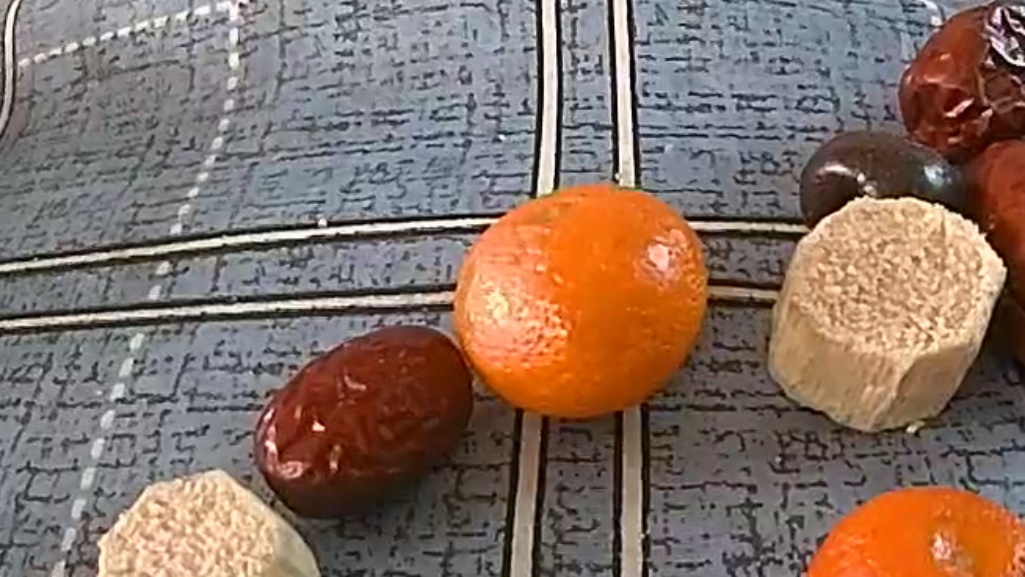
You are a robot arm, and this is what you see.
**Question:** Seen from the camera, does reaching the red date seen at (364, 419) from its right put the hand between the dark round fruit seen at (878, 171) and the red date seen at (364, 419)?
**Answer:** yes

**Question:** Suppose this picture is shown in an ordinary, unmirrored preview. Does the dark round fruit seen at (878, 171) appear on the right or left side of the red date seen at (364, 419)?
**Answer:** right

